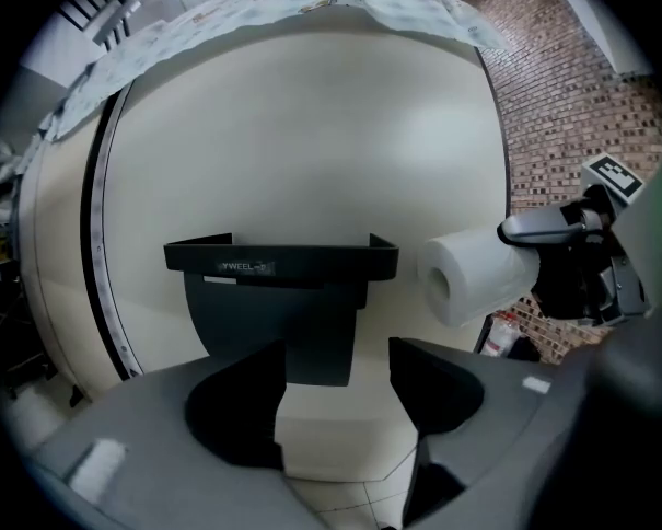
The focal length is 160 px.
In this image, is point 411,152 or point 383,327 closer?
point 411,152

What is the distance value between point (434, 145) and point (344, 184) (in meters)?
0.134

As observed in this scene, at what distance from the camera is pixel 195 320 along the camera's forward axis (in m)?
0.106

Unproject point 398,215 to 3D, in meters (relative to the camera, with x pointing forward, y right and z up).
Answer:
(0.183, 0.080, 0.060)

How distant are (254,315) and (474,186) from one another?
11.45 inches

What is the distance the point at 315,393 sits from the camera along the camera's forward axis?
0.245 metres

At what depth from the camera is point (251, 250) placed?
0.092 m

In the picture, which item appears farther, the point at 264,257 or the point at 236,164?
the point at 236,164

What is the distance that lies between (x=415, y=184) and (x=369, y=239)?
8.9 centimetres

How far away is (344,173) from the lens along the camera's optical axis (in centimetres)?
17.7

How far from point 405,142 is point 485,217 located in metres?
0.152

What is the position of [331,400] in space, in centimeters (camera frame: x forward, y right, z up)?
(24.7, -0.2, -24.2)

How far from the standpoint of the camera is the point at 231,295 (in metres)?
0.099

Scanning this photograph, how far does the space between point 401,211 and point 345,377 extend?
18.1 centimetres

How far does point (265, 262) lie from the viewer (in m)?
0.092

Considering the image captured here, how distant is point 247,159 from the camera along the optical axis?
178mm

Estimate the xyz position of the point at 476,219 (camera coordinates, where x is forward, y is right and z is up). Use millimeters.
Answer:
(178, 199, 63)

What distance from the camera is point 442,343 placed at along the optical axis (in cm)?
21.7

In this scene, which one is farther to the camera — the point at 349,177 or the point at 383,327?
the point at 383,327

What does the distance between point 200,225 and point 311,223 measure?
0.160m

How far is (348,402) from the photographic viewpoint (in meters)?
0.247
